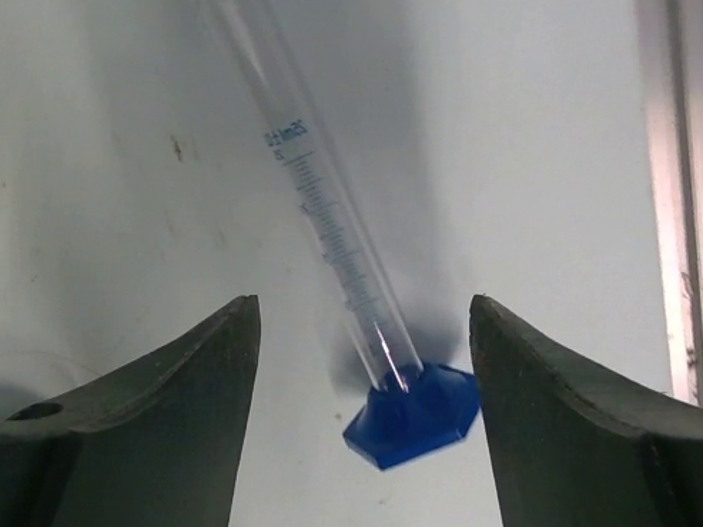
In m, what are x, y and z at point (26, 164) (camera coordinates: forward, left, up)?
(0.206, 0.120, 0.037)

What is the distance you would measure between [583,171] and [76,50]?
0.19 meters

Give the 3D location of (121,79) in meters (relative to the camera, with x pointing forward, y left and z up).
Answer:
(0.196, 0.081, 0.065)

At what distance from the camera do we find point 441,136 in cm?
20.3

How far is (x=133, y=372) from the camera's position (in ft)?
0.31

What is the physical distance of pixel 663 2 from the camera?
19.0 centimetres

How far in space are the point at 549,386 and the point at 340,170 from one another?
0.14 meters

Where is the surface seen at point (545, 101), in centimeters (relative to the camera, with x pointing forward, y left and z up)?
(19.9, -7.1, 5.9)

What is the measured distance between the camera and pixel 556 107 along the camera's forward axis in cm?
20.0

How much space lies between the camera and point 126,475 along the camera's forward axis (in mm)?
69

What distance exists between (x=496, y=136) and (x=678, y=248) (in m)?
0.09

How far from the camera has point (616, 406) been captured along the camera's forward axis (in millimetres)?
73

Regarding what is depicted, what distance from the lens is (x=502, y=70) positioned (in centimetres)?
19.6

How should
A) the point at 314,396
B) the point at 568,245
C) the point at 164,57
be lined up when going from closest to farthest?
the point at 164,57
the point at 568,245
the point at 314,396

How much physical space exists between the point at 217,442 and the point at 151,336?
5.29 inches

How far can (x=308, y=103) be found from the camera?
0.20 m

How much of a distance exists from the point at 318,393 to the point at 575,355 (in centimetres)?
15.5

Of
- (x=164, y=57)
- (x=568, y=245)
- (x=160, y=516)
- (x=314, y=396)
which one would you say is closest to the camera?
(x=160, y=516)

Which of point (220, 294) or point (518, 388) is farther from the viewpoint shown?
point (220, 294)

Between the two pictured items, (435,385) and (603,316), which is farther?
(603,316)

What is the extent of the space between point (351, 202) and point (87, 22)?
0.11 metres

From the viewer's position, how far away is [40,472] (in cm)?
5.2

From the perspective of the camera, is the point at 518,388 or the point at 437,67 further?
the point at 437,67
